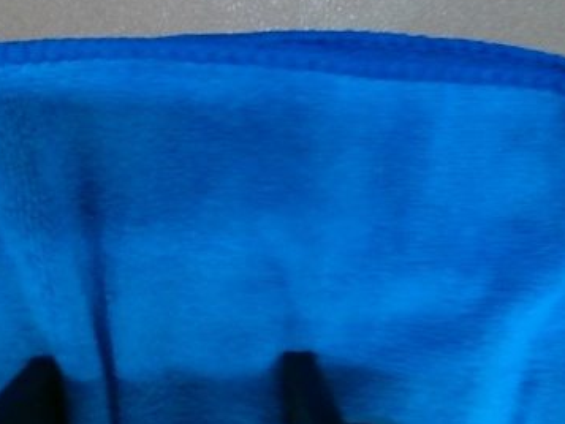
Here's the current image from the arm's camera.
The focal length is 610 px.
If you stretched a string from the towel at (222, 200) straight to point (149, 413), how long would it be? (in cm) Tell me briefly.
5.2 cm or so.

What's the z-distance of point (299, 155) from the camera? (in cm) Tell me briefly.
13.7 cm.

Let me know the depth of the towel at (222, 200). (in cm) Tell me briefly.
Roughly 13.6 cm from the viewpoint.

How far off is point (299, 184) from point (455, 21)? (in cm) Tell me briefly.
Around 5.2 cm, point to point.

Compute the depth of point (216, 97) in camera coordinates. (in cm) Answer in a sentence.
It's about 13.0 cm away.

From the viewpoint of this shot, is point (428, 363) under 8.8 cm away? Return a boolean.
false

